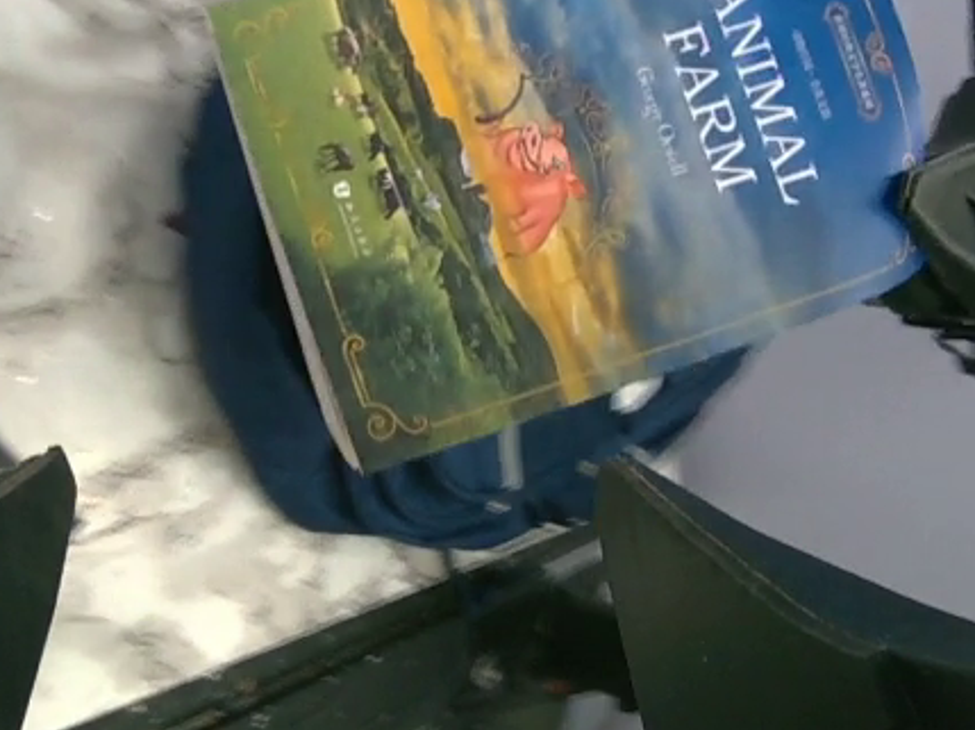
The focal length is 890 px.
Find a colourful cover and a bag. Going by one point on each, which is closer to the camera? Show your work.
Colourful cover: at (576, 148), depth ≈ 26.7 cm
Bag: at (473, 494), depth ≈ 46.0 cm
Compare the depths: 26.7 < 46.0
Answer: colourful cover
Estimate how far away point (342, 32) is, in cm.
26.4
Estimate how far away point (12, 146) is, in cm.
33.7
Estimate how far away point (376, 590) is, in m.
0.513
